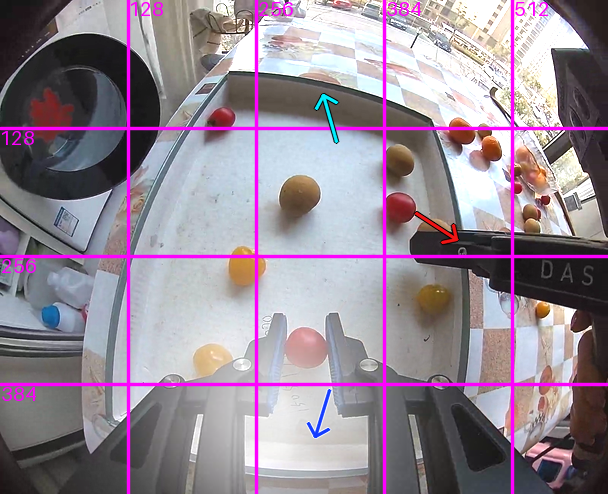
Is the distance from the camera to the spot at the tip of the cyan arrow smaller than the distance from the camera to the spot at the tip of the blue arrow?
no

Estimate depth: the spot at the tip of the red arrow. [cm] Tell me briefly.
About 10.2cm from the camera.

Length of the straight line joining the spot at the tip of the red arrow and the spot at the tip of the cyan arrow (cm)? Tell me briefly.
17.8cm

